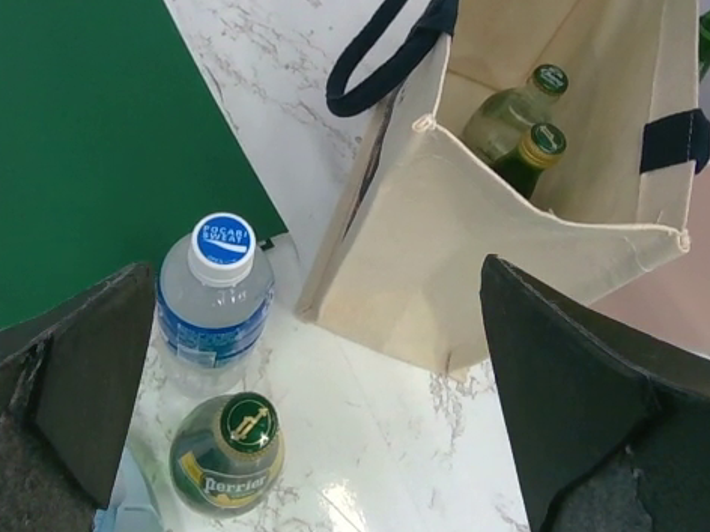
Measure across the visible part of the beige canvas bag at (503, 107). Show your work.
True size ≈ 23.2 cm
Edges: (328, 84), (707, 134)
Size in pixels = √((707 − 328)² + (134 − 84)²) = 382 px
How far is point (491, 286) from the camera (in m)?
0.140
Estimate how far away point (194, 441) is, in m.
0.300
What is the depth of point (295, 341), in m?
0.469
